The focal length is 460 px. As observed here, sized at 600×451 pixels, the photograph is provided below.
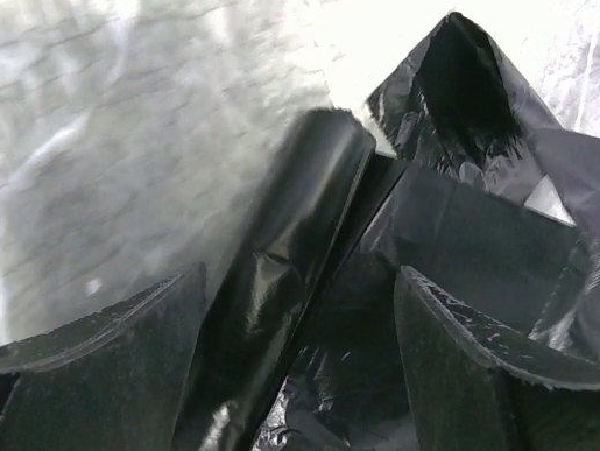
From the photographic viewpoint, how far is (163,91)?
136mm

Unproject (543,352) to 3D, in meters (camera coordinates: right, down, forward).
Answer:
(0.043, 0.022, 0.079)

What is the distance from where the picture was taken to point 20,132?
0.390ft

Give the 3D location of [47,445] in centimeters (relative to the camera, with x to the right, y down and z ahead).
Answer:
(-3.7, 3.2, 6.8)

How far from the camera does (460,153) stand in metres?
0.214

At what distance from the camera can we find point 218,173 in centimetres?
15.1

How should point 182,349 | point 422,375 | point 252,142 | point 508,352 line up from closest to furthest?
1. point 508,352
2. point 422,375
3. point 182,349
4. point 252,142

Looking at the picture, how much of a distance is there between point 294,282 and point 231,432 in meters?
0.055

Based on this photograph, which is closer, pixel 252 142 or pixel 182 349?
pixel 182 349

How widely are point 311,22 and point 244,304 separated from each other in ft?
0.325

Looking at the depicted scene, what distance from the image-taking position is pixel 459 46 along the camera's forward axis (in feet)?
0.651

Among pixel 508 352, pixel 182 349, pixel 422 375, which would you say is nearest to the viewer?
pixel 508 352

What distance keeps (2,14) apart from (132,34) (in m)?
0.030

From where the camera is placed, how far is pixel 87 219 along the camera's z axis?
0.132 metres

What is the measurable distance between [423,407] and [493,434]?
43 mm

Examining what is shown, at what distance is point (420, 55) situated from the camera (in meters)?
0.188

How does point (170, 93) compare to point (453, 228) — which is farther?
point (453, 228)

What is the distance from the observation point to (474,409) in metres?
0.074

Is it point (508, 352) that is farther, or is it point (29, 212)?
point (29, 212)

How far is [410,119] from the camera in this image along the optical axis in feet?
0.632

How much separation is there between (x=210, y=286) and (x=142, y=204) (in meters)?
0.037

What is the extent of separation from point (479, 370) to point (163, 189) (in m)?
0.106

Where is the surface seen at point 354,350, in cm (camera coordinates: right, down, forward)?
(2.0, 4.5, 16.5)
